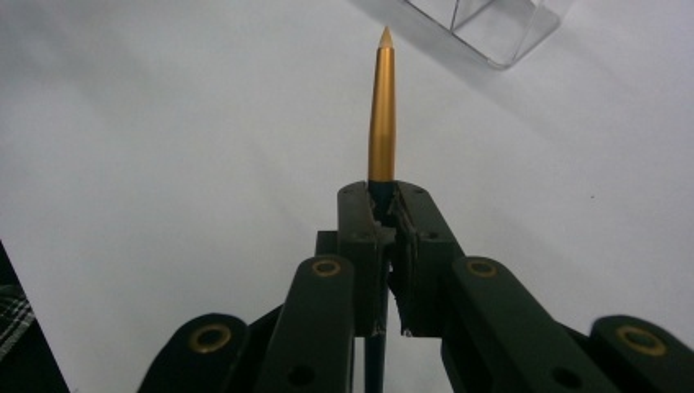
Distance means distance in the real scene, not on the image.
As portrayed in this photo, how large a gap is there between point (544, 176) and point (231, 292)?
173 mm

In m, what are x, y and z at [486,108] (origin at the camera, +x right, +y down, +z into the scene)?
(0.081, -0.050, 0.205)

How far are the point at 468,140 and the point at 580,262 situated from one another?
0.270 ft

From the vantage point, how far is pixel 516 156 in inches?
7.59

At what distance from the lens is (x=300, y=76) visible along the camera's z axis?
8.85 inches

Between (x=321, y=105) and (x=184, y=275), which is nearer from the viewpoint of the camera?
(x=184, y=275)

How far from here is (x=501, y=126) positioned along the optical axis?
200 millimetres

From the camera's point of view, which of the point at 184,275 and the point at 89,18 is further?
the point at 89,18

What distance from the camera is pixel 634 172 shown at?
18.4 centimetres

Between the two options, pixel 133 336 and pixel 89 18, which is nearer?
pixel 133 336

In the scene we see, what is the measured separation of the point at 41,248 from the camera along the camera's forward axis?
197mm

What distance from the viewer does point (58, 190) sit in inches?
8.23

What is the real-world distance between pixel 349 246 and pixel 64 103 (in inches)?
10.03

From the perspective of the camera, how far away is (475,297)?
0.063m

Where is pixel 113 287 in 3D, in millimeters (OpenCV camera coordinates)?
(-122, 48, 185)

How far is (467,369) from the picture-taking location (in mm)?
63

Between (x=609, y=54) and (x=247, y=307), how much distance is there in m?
0.252
